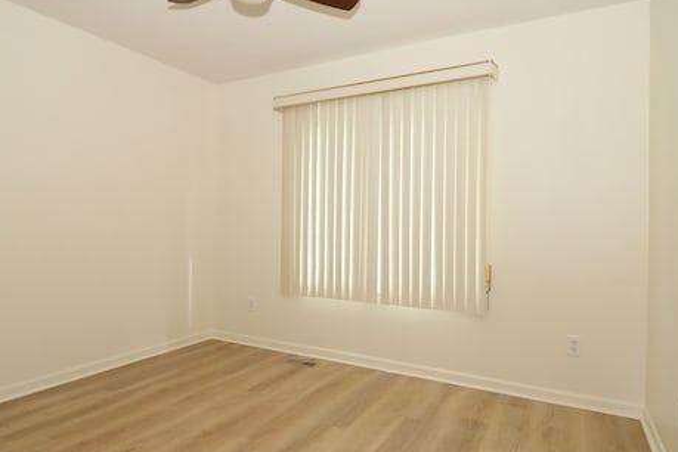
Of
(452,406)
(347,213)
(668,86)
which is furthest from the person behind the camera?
(347,213)

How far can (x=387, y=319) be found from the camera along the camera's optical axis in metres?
3.35

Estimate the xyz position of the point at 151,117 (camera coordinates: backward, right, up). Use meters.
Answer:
(-3.59, -1.68, 0.96)

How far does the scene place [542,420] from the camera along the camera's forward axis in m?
2.50

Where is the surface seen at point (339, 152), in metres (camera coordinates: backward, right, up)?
(-3.56, -0.01, 0.63)

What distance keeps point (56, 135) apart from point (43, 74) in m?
0.42

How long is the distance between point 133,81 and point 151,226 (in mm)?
1239

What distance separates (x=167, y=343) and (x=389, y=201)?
2.39 m

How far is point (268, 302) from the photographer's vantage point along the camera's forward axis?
12.8 feet

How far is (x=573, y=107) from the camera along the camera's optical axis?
2.77 metres

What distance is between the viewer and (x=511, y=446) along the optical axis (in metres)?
2.18

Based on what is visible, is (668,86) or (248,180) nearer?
(668,86)

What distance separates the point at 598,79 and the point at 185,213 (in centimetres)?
346

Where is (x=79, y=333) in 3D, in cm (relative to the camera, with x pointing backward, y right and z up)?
(-300, -198, -82)

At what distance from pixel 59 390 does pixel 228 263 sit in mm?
1789

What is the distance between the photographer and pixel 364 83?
336cm

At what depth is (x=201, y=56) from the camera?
3.55m

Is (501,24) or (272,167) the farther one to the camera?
(272,167)

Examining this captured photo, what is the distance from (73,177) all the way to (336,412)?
253cm

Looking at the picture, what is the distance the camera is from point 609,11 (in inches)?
107

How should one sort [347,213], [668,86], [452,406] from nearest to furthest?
[668,86] < [452,406] < [347,213]

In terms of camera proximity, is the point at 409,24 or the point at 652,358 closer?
the point at 652,358

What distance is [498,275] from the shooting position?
2.95 m
